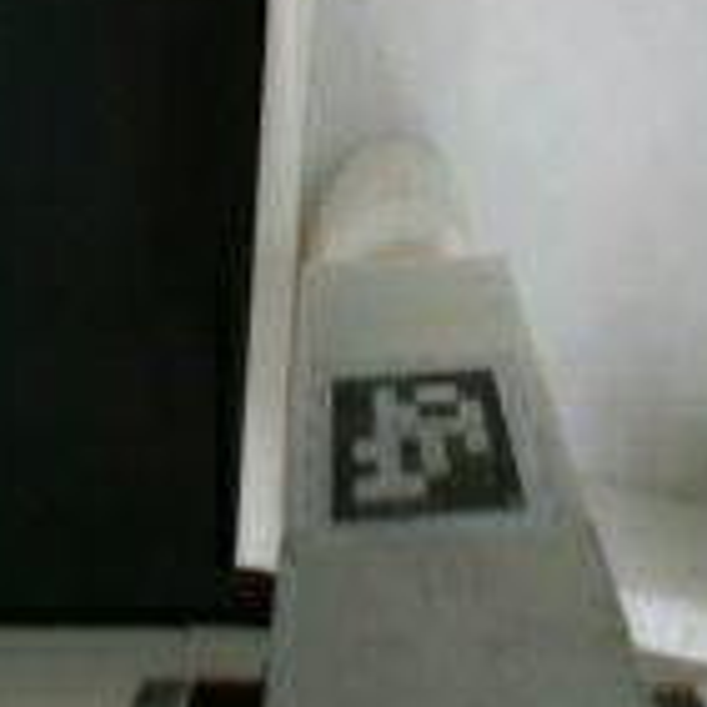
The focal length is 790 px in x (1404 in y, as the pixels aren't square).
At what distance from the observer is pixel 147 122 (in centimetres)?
15.4

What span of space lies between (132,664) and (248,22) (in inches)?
3.16

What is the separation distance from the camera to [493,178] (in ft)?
0.50

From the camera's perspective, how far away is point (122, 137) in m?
0.15

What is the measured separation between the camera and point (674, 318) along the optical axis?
0.16 meters

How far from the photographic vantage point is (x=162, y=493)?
0.559 feet

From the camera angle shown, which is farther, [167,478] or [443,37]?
[167,478]

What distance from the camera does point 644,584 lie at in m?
0.14

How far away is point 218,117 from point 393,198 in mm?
41

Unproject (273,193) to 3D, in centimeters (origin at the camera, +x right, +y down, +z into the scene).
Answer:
(-1.3, -1.5, 13.0)

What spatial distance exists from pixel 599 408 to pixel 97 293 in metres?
0.10

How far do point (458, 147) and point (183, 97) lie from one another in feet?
0.17

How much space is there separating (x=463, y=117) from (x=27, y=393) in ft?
0.31

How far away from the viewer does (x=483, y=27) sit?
147 mm

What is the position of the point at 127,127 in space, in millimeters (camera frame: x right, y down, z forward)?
(-43, -24, 154)

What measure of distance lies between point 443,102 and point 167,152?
2.11 inches

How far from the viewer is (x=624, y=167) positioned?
0.499 feet

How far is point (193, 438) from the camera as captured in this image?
0.550 ft

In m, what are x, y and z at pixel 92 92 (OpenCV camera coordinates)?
(-0.050, -0.028, 0.152)
